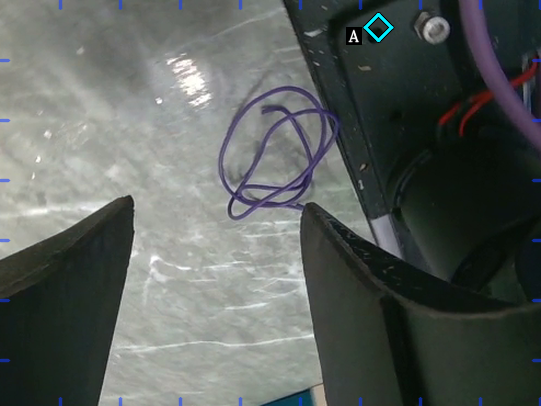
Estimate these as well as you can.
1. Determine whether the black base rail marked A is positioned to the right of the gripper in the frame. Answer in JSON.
{"answer": true}
